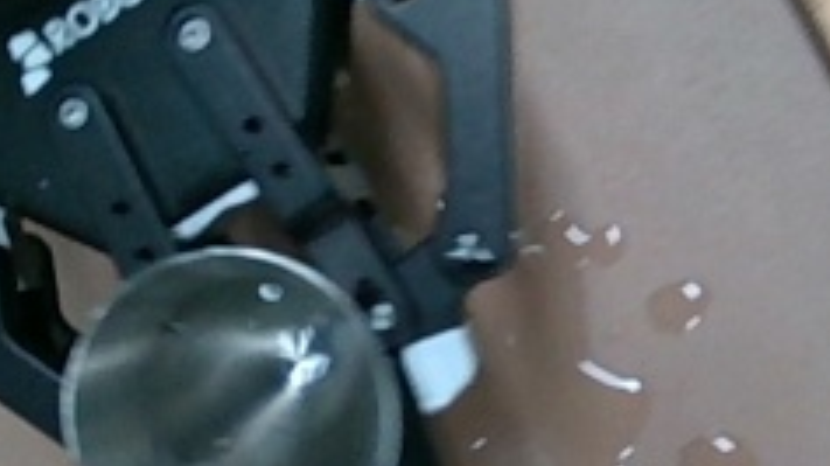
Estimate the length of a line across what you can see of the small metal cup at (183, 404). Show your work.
Actual size ≈ 4.9 cm
Endpoints: (64, 434), (383, 354)
Apparent size = √((383 - 64)² + (434 - 354)²) = 329 px
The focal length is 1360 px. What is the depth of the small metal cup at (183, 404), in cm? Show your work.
Distance = focal length × actual size / apparent size = 1360 × 4.9 / 329 = 20.3 cm
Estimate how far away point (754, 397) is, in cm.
30.7
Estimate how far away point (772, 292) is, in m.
0.305
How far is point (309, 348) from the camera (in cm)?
20.4
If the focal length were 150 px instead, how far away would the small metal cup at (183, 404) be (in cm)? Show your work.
Distance = focal length × actual size / apparent size = 150 × 4.9 / 329 = 2.2 cm
